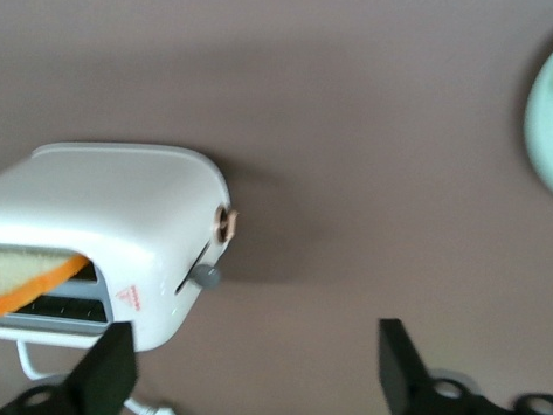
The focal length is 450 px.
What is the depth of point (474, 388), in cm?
52.6
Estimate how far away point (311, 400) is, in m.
0.579
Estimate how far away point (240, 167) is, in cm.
46.6
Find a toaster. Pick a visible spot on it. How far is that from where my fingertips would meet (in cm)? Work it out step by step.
Where the fingertips would meet: at (260, 319), depth ≈ 15.5 cm
Toaster: at (142, 209), depth ≈ 35.8 cm
Forward = object depth - fingertip depth = 35.8 - 15.5 = 20.3 cm
Right of the fingertips ≈ -10.7 cm
Down from the fingertips ≈ -1.8 cm
Straight-line distance = √(forward² + right² + down²) = √(20.3² + (-10.7)² + (-1.8)²) = 23.0 cm
